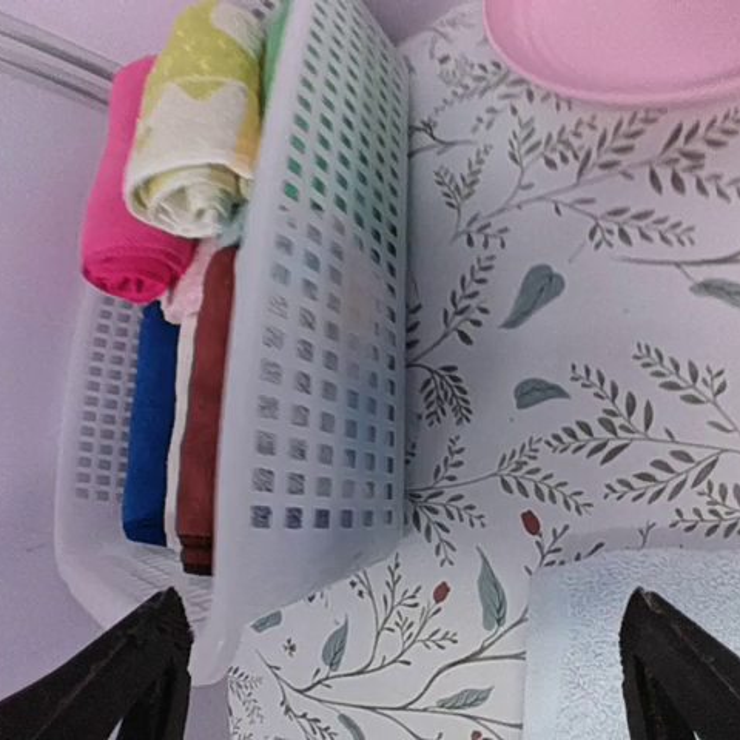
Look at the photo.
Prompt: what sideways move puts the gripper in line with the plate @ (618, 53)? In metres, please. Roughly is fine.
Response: 0.09 m right

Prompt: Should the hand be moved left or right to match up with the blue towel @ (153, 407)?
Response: left

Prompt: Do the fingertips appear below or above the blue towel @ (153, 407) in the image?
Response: below

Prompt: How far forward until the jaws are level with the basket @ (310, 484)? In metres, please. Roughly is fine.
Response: about 0.07 m

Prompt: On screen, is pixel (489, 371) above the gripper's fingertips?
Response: yes

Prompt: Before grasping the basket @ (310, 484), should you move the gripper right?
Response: no

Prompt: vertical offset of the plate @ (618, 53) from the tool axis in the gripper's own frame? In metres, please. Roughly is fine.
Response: 0.13 m up

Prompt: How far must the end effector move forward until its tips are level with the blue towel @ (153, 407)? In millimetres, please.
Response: about 180 mm

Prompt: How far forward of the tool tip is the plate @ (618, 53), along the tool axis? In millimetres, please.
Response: about 166 mm

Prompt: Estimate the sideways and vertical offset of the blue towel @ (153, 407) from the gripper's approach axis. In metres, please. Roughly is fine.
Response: 0.15 m left, then 0.06 m down

